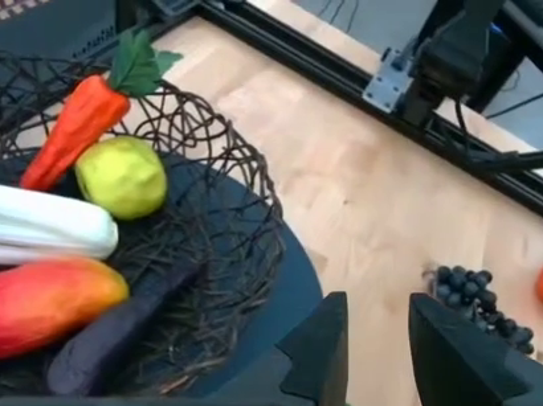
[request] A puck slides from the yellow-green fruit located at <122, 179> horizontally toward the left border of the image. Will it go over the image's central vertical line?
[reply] no
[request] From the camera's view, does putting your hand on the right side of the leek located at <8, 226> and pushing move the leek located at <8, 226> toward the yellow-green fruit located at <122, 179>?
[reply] no
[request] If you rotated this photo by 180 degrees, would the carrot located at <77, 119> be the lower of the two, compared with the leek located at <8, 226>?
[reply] yes
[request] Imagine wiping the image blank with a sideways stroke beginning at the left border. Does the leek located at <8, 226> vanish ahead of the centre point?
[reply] yes
